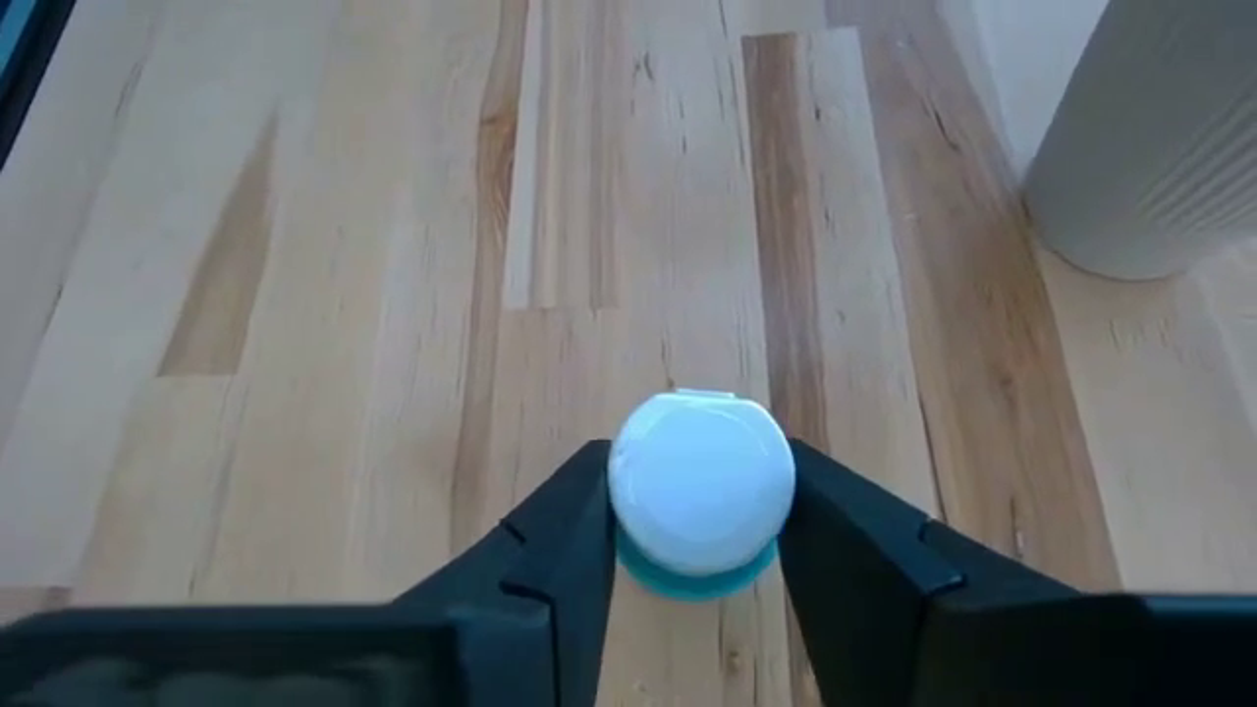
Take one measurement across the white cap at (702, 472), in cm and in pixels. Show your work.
Physical span ~ 2.6 cm
Edges: (702, 391), (702, 574)
Apparent span = 574 - 391 = 183 px
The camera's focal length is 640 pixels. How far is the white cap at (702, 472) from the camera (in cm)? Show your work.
Distance from the camera = focal length * physical span / apparent span = 640 * 2.6 / 183 = 9.1 cm
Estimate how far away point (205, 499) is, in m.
0.206
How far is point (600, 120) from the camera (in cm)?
24.3
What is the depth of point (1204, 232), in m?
0.165
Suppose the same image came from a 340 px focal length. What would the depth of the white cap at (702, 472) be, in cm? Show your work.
Distance from the camera = focal length * physical span / apparent span = 340 * 2.6 / 183 = 4.8 cm
